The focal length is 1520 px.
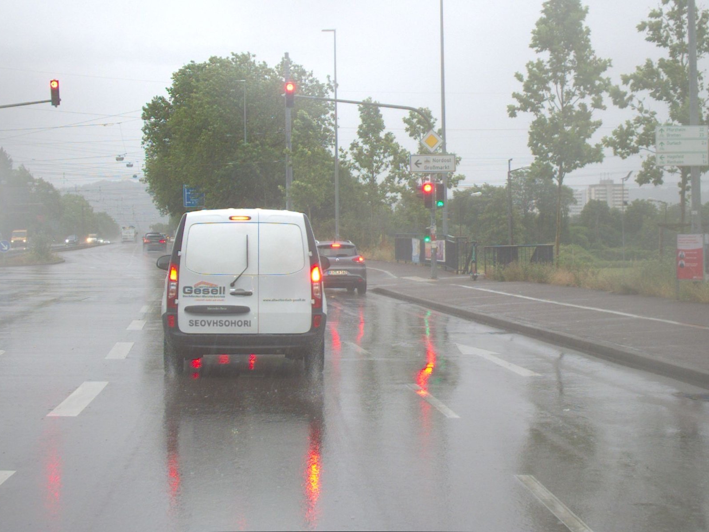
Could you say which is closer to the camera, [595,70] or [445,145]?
[595,70]

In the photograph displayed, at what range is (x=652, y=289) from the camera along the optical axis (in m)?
31.7

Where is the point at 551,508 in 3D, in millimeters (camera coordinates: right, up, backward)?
(1116, -1360, -8597)

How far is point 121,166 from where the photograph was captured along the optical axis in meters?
15.7

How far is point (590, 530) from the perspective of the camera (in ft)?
26.2

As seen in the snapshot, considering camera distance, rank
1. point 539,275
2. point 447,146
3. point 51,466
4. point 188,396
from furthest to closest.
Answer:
point 447,146, point 539,275, point 188,396, point 51,466

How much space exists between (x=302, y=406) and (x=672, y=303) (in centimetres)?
1374

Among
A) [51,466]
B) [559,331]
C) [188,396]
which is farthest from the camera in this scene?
[559,331]

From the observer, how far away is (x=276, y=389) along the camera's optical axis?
53.4ft

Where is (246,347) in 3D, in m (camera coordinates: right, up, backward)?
(-1.11, -0.83, -15.62)

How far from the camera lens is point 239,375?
15605mm

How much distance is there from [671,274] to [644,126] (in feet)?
10.9

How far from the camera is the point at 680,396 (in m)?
14.6

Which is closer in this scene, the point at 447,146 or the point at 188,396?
the point at 188,396

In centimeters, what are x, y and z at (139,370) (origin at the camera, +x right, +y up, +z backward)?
(-221, -107, -1562)

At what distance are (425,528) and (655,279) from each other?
24.1 m

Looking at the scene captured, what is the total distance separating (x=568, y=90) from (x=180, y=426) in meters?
30.8

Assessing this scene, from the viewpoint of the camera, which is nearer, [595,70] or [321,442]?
[321,442]

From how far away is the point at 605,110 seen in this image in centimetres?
4537

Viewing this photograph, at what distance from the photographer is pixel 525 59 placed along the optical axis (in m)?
50.1

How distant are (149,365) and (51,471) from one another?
5973 millimetres

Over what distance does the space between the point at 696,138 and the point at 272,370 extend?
15120 mm

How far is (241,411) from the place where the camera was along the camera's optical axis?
15630mm
